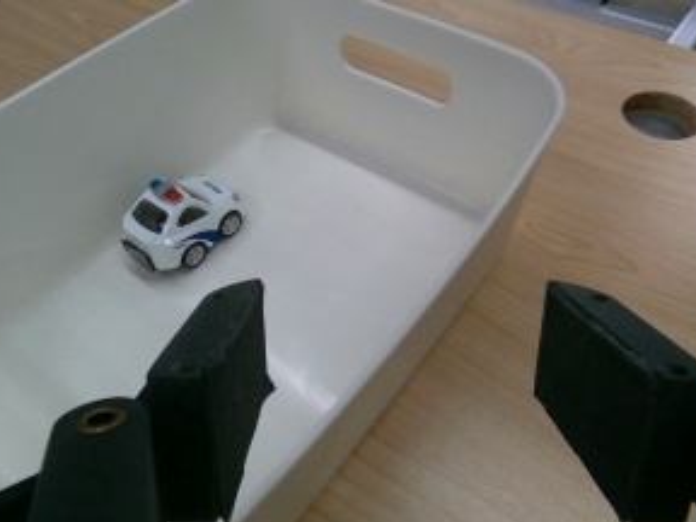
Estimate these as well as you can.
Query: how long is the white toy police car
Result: 62 mm
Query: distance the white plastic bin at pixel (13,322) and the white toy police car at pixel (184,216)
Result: 103 mm
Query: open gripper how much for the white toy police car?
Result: 44 mm
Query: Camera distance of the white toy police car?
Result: 267 mm
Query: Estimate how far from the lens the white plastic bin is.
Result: 266 mm
